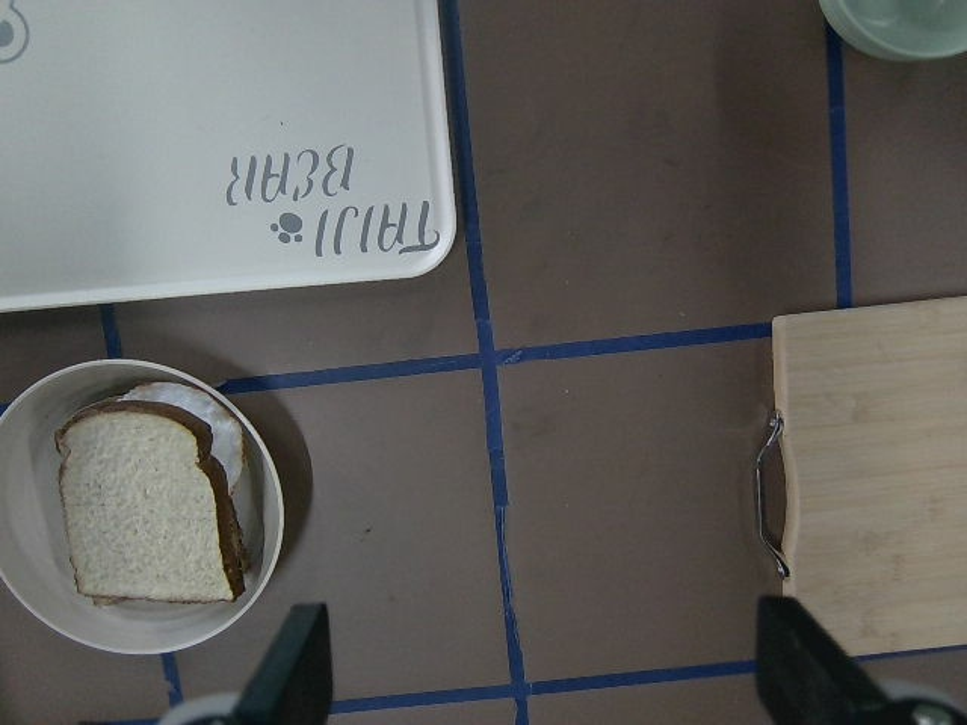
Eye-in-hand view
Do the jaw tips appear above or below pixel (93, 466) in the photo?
In the photo, the jaw tips are below pixel (93, 466).

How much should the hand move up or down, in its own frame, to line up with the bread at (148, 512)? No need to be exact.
The gripper should go 7 cm down.

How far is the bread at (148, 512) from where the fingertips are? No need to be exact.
36 cm from the fingertips.

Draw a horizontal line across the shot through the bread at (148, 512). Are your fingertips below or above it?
The fingertips appear below the bread at (148, 512) in the shot.

